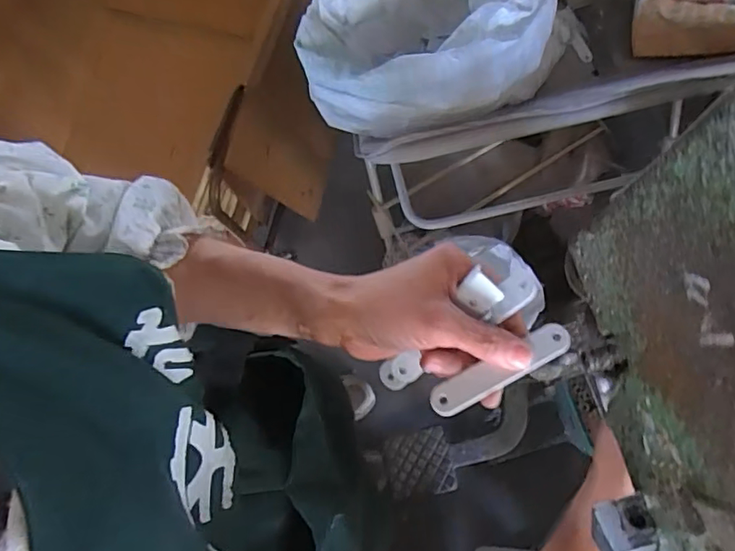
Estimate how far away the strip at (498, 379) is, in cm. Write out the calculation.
Opposite edges: (432, 408), (569, 333)
Real span ≈ 9.1 cm
Apparent span = √((569 − 432)² + (408 − 333)²) = 156 px
Focal length ≈ 540 px
Depth = focal length × real span / apparent span = 540 × 9.1 / 156 = 31.5 cm
